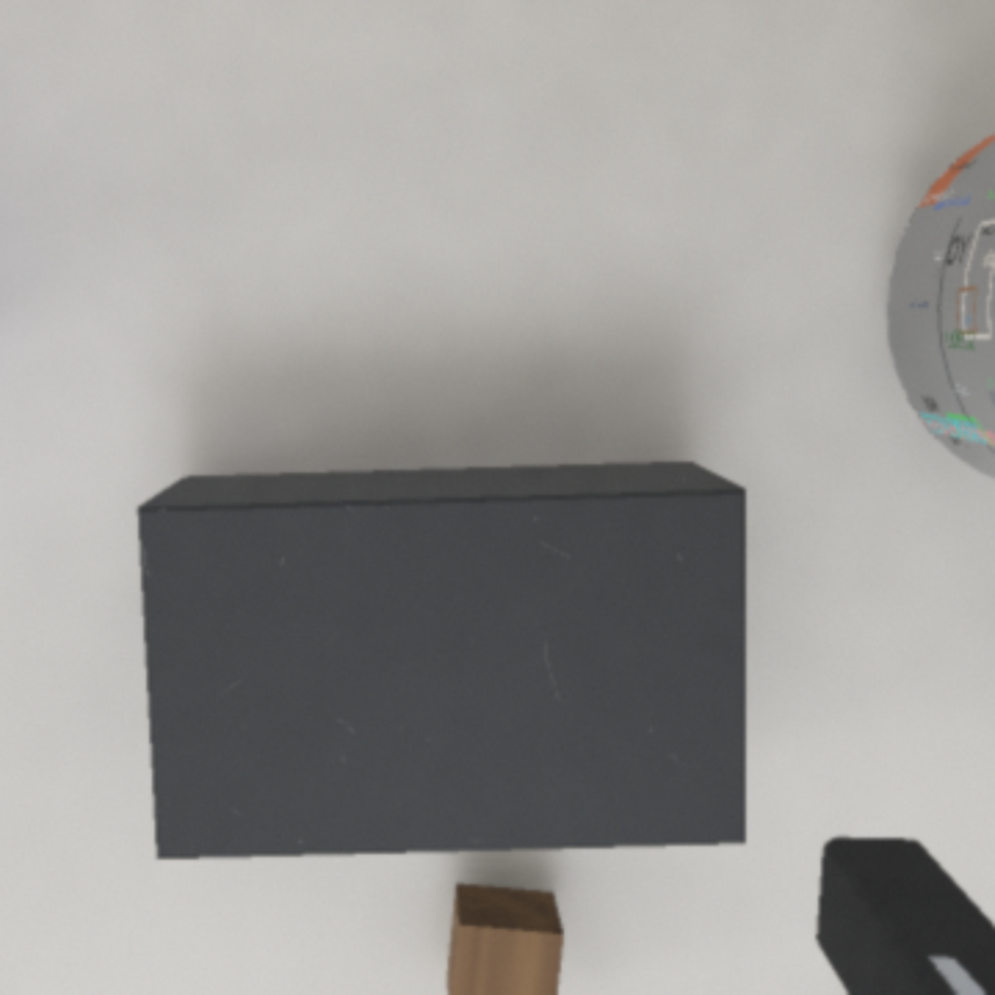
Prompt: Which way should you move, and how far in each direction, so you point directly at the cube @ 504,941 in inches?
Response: 0.7 inches to the right; 2.1 inches down.

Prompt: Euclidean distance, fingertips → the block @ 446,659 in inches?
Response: Around 2.8 inches.

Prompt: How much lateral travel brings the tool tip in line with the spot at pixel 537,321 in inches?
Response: 0.9 inches to the right.

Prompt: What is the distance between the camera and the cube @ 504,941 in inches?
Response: Around 9.6 inches.

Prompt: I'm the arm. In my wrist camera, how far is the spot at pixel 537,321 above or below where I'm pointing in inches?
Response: 2.1 inches up.

